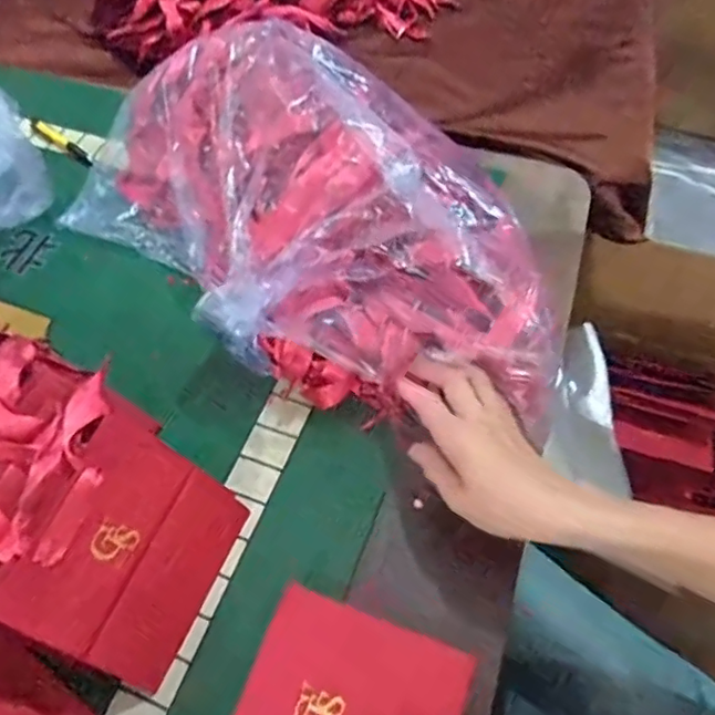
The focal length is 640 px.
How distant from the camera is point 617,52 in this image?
2.378 ft

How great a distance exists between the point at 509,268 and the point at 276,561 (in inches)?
11.88

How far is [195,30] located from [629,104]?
52.4 cm

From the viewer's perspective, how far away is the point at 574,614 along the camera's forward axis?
0.544 meters

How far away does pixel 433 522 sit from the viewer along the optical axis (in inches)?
19.44

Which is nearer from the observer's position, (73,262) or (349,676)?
(349,676)

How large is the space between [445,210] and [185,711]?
1.378 ft

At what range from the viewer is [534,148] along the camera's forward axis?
26.61 inches

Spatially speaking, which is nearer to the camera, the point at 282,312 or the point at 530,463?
the point at 530,463

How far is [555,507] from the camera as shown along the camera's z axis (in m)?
0.414

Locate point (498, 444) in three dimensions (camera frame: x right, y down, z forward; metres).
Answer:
(0.095, 0.059, 0.435)

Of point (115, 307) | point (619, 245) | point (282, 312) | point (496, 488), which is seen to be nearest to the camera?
point (496, 488)

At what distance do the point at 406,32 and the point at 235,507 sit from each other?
655mm

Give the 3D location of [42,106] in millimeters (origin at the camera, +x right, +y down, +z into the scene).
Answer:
(-390, -310, 768)

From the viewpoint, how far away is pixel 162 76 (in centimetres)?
59.5

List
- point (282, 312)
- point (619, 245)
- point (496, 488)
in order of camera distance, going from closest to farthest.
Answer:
point (496, 488), point (282, 312), point (619, 245)

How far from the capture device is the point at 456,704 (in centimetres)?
42.4

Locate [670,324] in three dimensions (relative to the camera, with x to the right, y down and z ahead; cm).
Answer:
(39.3, -4.1, 81.8)

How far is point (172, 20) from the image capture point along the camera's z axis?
2.426 feet

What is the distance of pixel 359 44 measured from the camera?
0.795 metres

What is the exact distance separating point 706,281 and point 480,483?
0.504m

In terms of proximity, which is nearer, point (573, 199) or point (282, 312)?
point (282, 312)

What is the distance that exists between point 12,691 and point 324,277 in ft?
1.175
